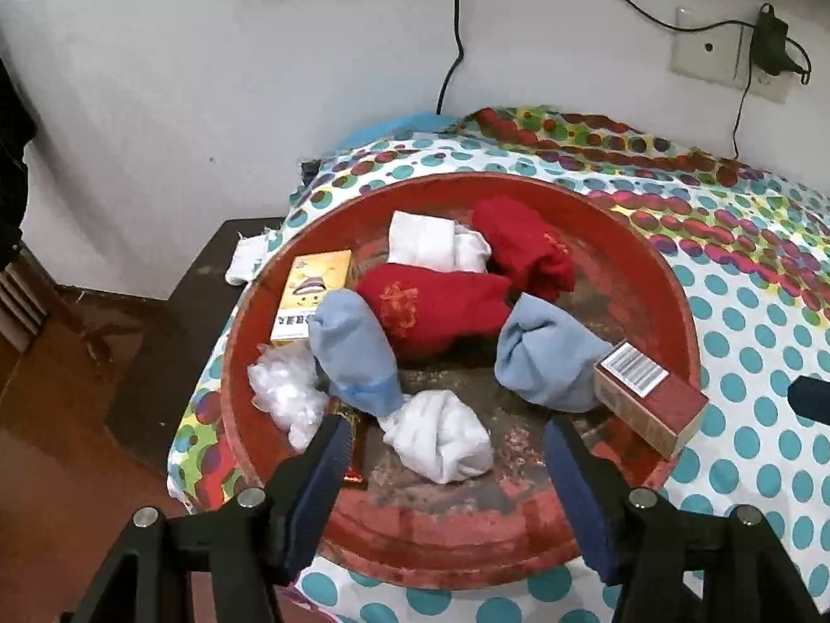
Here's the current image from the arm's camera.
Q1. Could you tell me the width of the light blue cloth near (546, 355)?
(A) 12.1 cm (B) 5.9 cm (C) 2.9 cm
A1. B

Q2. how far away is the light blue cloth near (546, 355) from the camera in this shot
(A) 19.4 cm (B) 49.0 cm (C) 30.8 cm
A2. A

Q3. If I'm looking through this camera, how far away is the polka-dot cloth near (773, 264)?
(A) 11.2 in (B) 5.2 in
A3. A

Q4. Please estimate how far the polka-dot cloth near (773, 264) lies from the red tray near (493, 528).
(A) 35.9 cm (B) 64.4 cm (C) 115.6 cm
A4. A

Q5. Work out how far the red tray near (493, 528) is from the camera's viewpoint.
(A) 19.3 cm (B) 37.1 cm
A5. A

